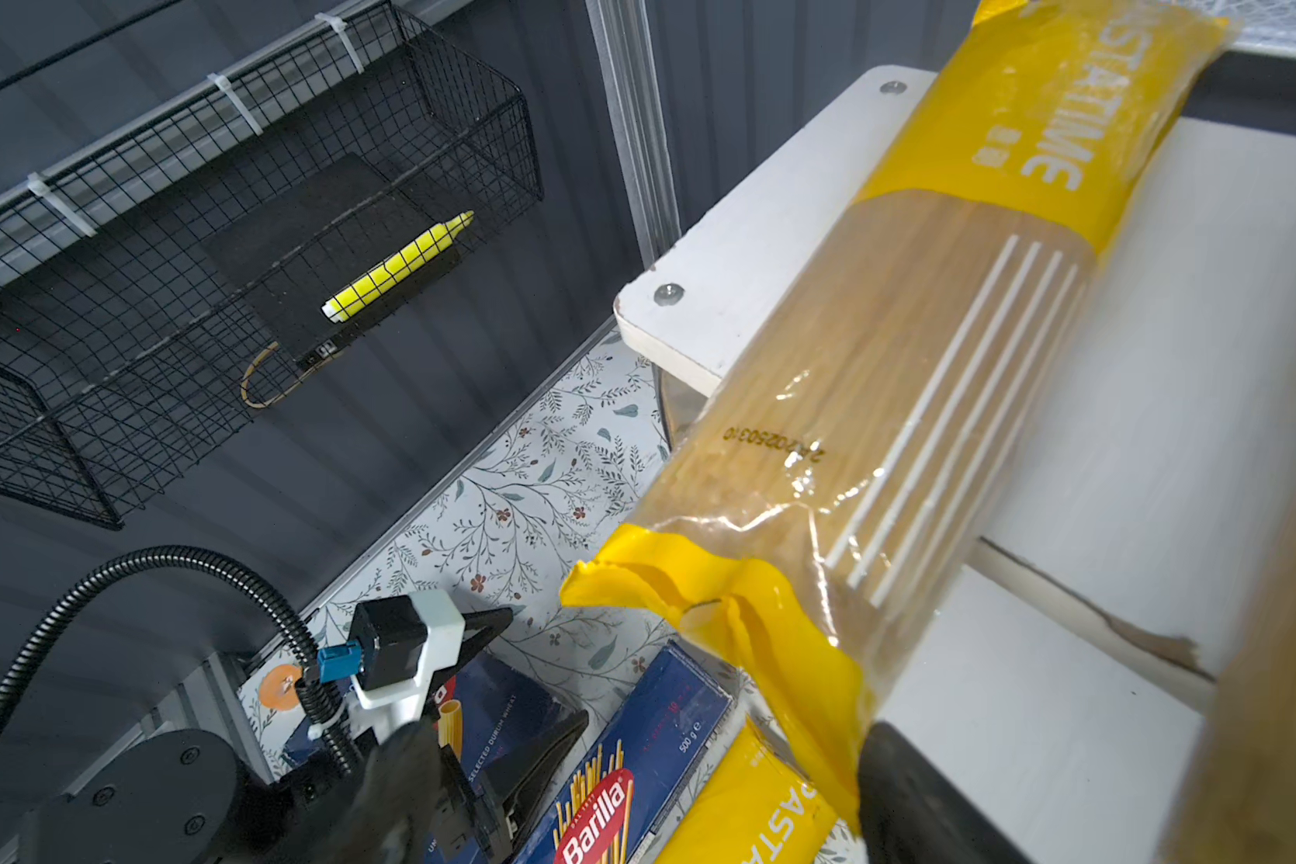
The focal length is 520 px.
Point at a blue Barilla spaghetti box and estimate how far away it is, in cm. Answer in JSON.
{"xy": [608, 810], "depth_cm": 38.8}
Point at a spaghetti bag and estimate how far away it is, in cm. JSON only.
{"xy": [805, 518], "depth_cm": 11.5}
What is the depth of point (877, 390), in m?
0.13
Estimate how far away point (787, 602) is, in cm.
10.6
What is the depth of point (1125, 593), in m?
0.12
